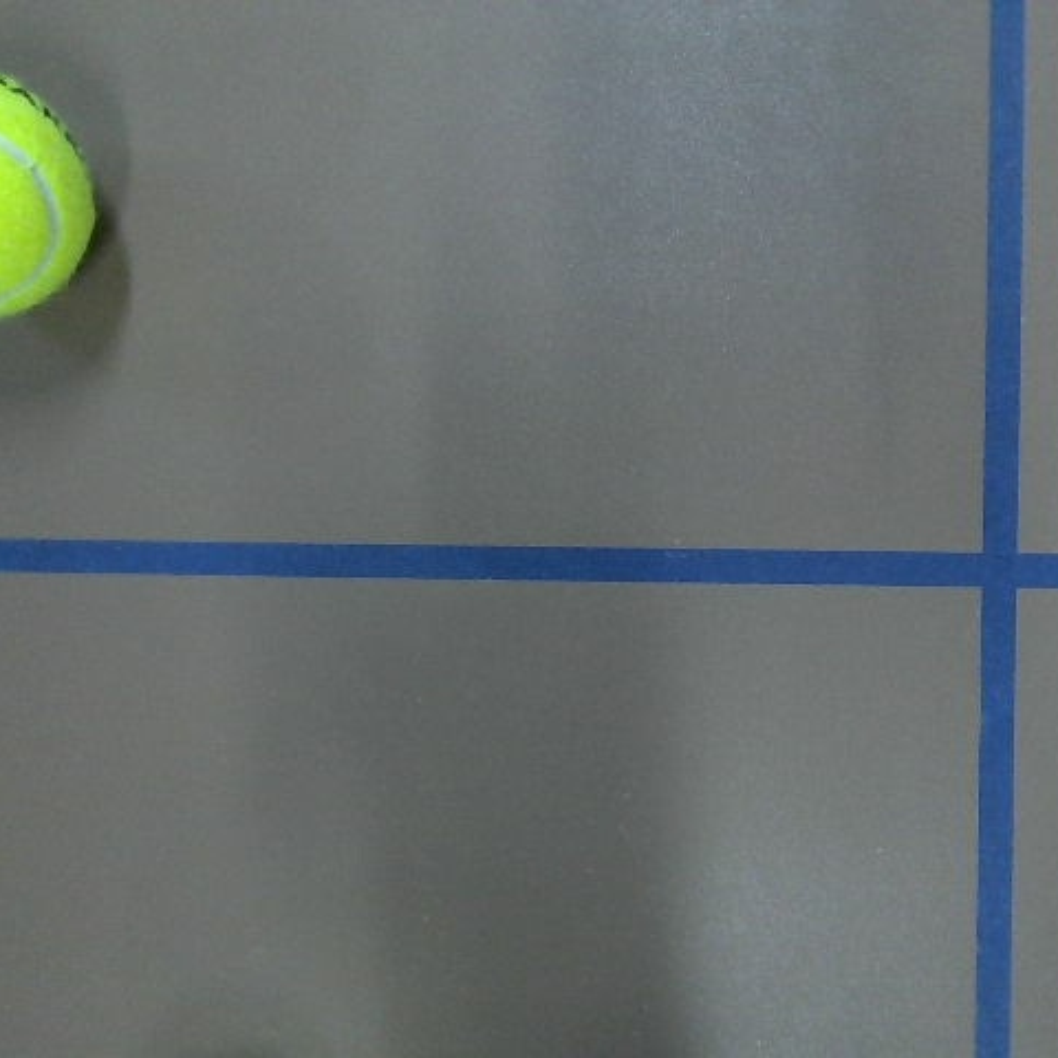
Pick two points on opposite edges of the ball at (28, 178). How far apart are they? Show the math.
Real span ≈ 5.6 cm
Opposite edges: (28, 91), (28, 307)
Span in the image = 307 − 91 = 216 px
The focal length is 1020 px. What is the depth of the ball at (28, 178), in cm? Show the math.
Distance = focal length × real span / span in the image = 1020 × 5.6 / 216 = 26.4 cm
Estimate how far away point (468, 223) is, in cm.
30.2
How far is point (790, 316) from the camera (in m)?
0.298
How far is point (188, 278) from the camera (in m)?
0.305
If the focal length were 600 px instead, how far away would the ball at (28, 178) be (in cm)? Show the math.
Distance = focal length × real span / span in the image = 600 × 5.6 / 216 = 15.6 cm
